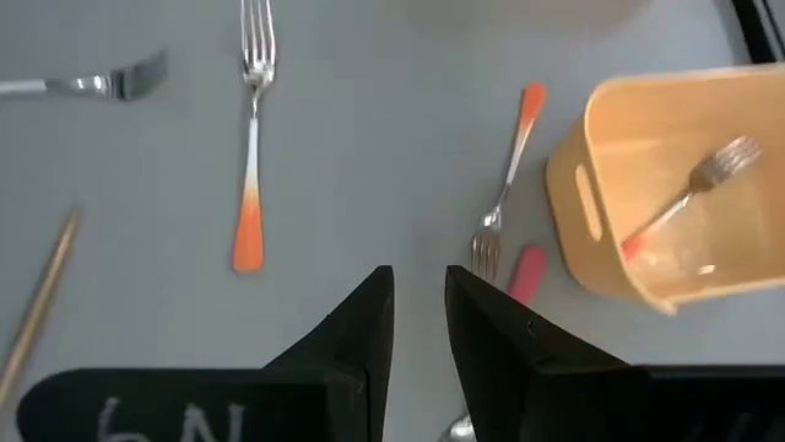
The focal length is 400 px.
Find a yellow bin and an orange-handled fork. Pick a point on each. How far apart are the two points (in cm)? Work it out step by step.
Yellow bin: pixel (660, 120), depth: about 30.5 cm
Orange-handled fork: pixel (249, 216), depth: about 27.7 cm
Difference in the image plane: about 31.4 cm
Depth difference = 30.5 - 27.7 = 2.8 cm
Distance = sqrt(difference in the image plane^2 + depth difference^2) = sqrt(31.4^2 + 2.8^2) = 31.5 cm
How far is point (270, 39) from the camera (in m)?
0.306
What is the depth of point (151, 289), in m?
0.261
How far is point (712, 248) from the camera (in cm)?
31.3
